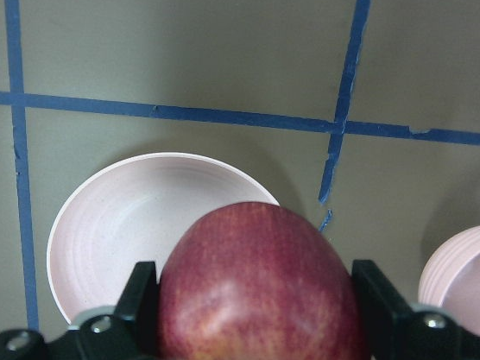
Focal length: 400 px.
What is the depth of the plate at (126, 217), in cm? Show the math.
Real size: about 16.4 cm
Opposite edges: (47, 274), (227, 164)
Apparent size = sqrt((227 - 47)^2 + (274 - 164)^2) = 211 px
Distance from the camera = focal length * real size / apparent size = 400 * 16.4 / 211 = 31.1 cm
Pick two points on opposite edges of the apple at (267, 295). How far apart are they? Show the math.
Real size: about 6.1 cm
Opposite edges: (160, 295), (354, 295)
Apparent size = 354 - 160 = 194 px
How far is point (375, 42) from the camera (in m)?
0.287
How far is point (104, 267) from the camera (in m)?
0.335
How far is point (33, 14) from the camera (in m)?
0.278
